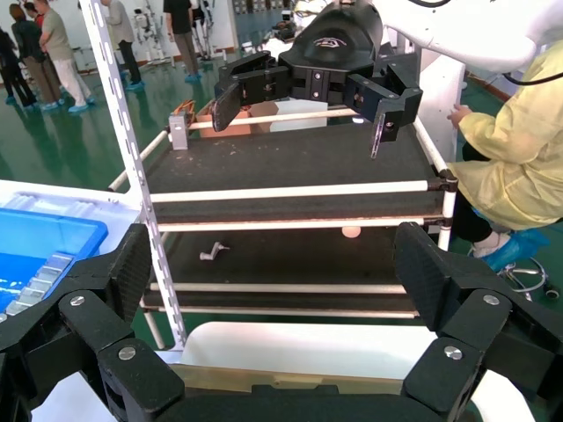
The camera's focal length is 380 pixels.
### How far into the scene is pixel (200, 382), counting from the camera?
~63cm

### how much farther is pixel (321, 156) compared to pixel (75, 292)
~130cm

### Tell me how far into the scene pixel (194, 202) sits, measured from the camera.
~122cm

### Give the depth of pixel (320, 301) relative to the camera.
~138cm

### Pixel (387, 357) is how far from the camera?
~73cm

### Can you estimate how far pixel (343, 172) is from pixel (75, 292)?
~119cm

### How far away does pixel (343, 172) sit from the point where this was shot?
~126cm

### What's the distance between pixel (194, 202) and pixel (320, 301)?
~57cm

